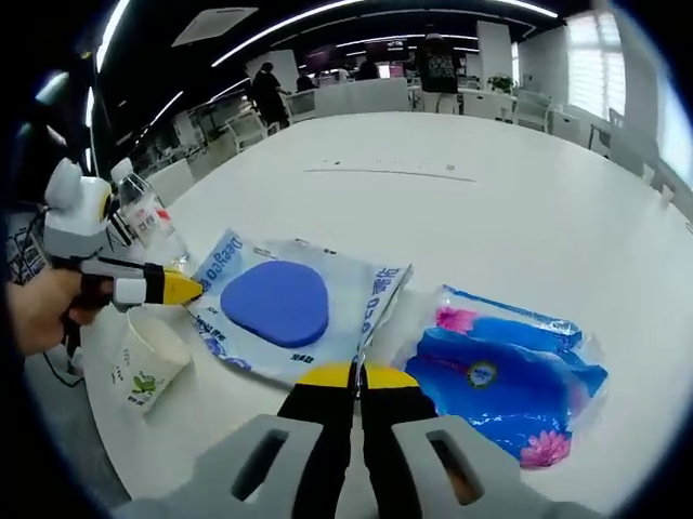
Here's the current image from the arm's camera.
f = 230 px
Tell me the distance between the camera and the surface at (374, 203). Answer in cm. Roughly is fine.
27 centimeters

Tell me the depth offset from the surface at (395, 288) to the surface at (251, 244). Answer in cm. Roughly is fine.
7 centimeters

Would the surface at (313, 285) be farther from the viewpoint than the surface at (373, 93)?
nope

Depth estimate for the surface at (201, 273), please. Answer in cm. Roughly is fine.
20 centimeters

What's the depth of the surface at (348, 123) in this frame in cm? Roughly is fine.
66 centimeters

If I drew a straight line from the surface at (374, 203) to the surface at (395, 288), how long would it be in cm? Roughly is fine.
15 centimeters

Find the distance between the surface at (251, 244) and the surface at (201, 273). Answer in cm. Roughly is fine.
6 centimeters

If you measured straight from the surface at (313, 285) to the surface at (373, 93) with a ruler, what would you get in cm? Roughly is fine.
100 centimeters

